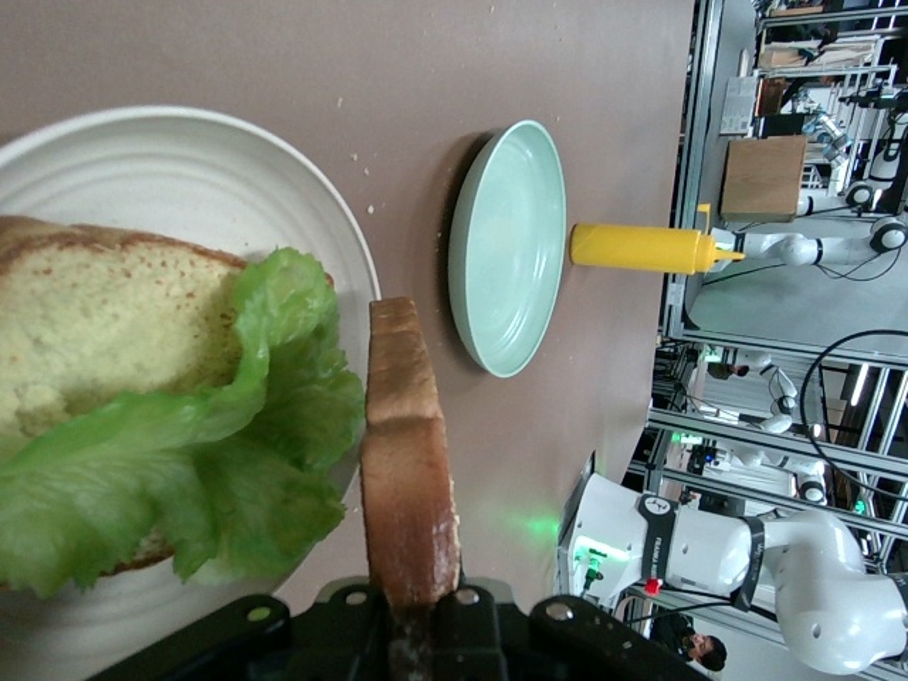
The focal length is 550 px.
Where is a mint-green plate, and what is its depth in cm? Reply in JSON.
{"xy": [508, 230], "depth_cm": 46.2}
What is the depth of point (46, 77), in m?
0.162
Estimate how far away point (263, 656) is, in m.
0.105
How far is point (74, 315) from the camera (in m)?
0.153
